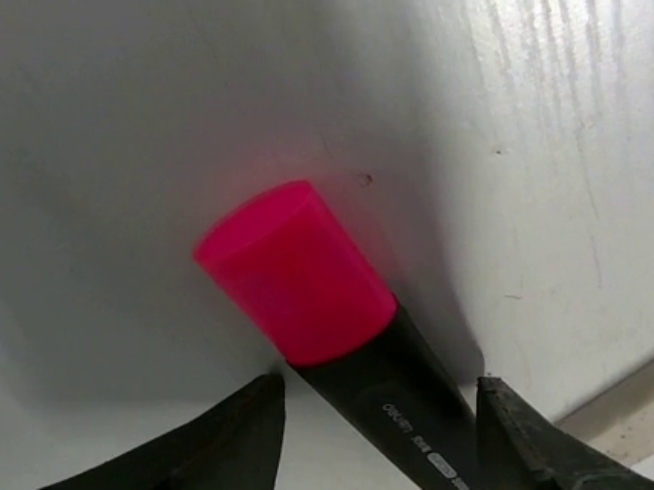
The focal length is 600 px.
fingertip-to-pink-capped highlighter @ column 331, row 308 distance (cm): 4
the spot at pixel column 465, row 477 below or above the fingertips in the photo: below
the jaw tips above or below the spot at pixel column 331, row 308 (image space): below
